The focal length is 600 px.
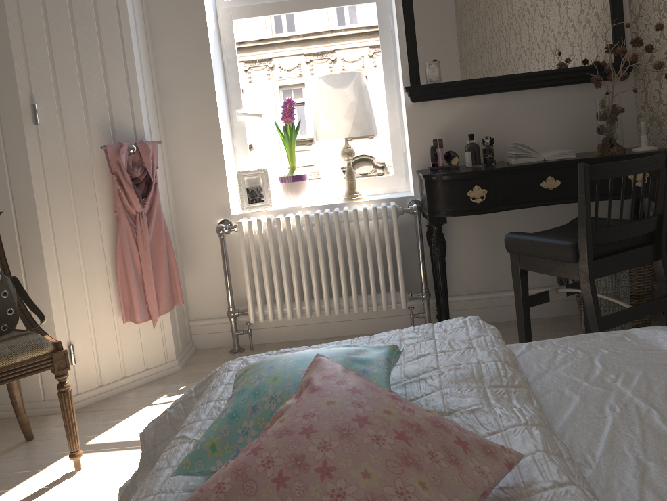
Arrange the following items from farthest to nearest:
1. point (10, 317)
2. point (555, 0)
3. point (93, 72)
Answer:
point (555, 0) > point (93, 72) > point (10, 317)

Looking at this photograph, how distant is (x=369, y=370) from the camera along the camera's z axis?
1.09m

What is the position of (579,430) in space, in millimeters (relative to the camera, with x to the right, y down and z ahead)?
(429, 311, 1078)

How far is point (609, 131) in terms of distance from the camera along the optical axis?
105 inches

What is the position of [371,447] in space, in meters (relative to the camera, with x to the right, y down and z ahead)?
(0.05, 0.24, 0.77)

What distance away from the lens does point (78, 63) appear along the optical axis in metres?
2.53

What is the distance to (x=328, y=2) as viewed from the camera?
10.2 ft

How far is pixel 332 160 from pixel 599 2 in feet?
5.10

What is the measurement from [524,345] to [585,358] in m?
0.15

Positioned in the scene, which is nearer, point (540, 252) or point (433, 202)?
point (540, 252)

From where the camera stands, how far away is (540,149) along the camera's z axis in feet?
9.70

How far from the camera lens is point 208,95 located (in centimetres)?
299

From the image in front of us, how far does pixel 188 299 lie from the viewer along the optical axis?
3.20 meters

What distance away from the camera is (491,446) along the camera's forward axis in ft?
2.82

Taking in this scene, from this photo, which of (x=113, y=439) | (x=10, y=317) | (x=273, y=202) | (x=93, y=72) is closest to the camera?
(x=10, y=317)

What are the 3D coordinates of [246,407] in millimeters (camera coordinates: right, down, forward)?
(-144, 258, 1019)

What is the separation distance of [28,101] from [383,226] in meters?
1.66

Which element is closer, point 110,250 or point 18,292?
point 18,292

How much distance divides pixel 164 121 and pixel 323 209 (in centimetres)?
93

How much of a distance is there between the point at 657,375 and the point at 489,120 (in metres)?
1.92

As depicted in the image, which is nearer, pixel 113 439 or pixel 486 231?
pixel 113 439

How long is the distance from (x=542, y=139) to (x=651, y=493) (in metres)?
2.32

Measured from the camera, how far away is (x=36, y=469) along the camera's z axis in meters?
2.18
